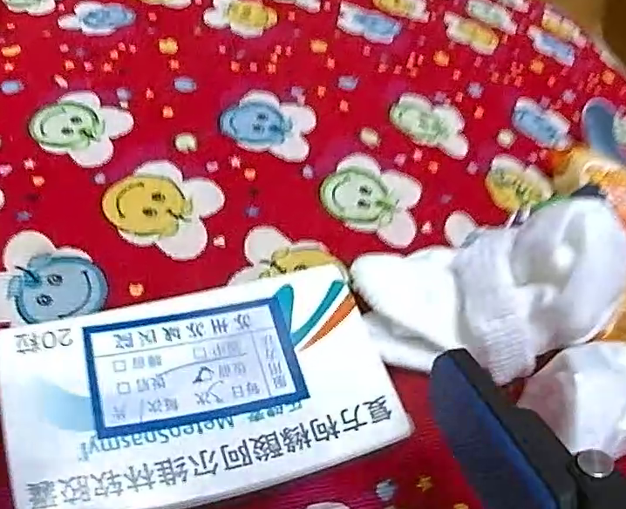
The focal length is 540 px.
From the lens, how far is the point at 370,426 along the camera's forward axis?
0.388ft

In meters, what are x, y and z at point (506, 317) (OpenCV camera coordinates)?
(0.052, 0.017, 0.135)

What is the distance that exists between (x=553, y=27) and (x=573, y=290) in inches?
12.15

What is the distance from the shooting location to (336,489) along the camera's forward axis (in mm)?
126

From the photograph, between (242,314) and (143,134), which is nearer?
(242,314)

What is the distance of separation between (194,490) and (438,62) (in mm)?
242

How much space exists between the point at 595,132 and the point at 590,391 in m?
0.162

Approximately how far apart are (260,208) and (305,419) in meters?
0.082

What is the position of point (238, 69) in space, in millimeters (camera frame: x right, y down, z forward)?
(-31, -81, 224)

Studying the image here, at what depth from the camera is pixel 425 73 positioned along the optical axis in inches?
10.11

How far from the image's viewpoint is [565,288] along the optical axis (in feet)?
0.416

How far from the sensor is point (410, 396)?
14.6cm

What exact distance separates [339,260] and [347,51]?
5.12 inches

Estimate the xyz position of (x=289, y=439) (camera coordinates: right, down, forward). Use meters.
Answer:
(-0.004, 0.040, 0.112)

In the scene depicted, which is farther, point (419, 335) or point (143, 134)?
point (143, 134)

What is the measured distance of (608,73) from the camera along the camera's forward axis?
1.075ft

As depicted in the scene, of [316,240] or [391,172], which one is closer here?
[316,240]

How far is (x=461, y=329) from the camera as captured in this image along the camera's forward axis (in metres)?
0.142

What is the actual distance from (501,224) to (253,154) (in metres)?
0.099

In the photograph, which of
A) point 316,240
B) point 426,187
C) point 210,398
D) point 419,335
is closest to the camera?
point 210,398

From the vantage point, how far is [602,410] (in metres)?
0.117

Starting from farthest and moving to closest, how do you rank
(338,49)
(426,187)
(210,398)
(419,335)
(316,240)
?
1. (338,49)
2. (426,187)
3. (316,240)
4. (419,335)
5. (210,398)

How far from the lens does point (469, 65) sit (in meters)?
0.274
